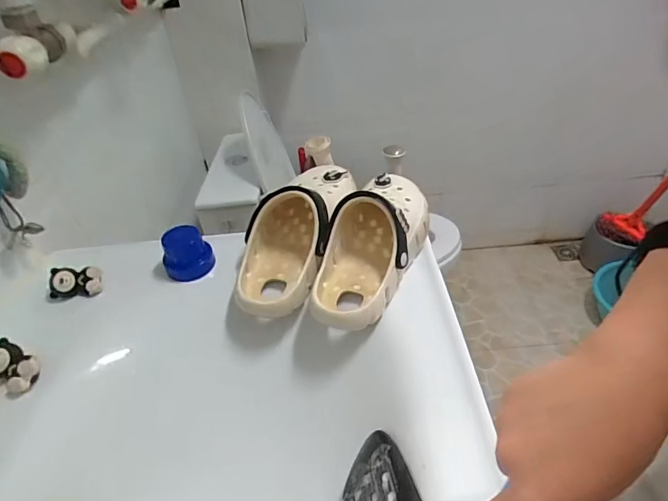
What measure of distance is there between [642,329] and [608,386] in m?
0.035

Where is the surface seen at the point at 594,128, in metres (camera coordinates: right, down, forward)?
(0.959, -0.449, 1.581)

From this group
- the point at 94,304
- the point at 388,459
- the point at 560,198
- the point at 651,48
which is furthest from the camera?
the point at 560,198

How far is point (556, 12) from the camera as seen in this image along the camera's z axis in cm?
114.0

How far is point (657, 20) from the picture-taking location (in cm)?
132.4

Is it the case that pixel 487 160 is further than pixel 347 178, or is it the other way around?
pixel 487 160

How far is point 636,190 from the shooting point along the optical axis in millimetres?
1769

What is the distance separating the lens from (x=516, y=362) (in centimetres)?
142.5

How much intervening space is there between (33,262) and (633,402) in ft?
2.187

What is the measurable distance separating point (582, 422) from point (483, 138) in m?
1.368

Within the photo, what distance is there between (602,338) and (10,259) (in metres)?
0.660

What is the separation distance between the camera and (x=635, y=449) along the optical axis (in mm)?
208

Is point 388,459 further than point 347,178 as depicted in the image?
No

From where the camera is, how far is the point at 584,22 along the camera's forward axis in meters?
1.229

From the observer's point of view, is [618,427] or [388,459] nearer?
[618,427]

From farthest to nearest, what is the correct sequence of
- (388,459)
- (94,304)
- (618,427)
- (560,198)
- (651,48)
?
(560,198)
(651,48)
(94,304)
(388,459)
(618,427)

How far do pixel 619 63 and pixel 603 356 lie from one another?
156.0 cm

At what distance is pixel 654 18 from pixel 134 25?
1.466m

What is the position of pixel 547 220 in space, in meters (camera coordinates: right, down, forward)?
(0.904, -0.127, 1.834)

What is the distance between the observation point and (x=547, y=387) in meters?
0.236

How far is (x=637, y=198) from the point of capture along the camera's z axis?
5.831 feet

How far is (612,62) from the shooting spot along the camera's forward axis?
139.1cm

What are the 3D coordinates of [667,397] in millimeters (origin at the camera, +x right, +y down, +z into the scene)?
(163, 72, 208)
